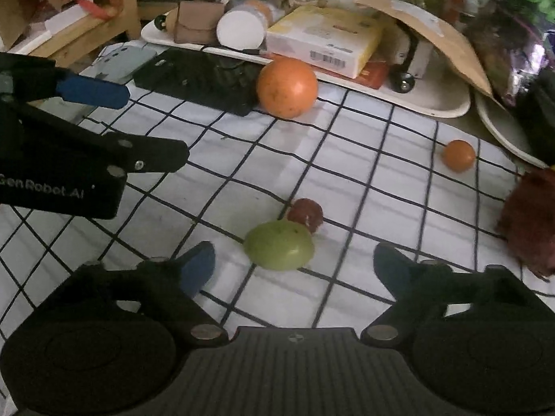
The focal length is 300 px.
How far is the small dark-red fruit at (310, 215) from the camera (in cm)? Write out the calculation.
True size ~ 2.2 cm
Edges: (290, 204), (322, 222)
Apparent size = sqrt((322 - 290)**2 + (222 - 204)**2) = 37 px
Depth = focal length * true size / apparent size = 300 * 2.2 / 37 = 17.8 cm
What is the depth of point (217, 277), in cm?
16.3
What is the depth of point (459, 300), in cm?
6.7
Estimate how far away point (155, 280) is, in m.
0.075
